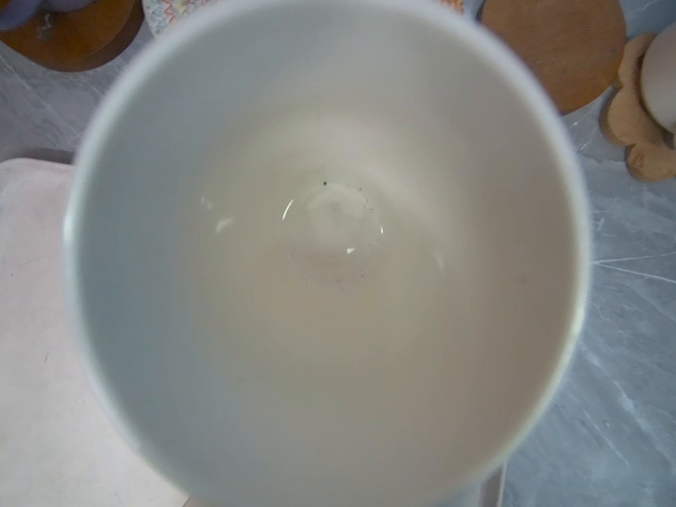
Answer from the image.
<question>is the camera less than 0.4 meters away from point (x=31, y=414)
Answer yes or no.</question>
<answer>Yes</answer>
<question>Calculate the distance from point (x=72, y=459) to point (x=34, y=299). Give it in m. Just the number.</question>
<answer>0.108</answer>
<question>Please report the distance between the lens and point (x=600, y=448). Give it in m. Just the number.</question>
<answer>0.219</answer>
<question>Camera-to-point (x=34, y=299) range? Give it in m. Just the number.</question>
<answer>0.199</answer>
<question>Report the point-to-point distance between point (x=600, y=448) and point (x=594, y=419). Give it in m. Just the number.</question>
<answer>0.020</answer>
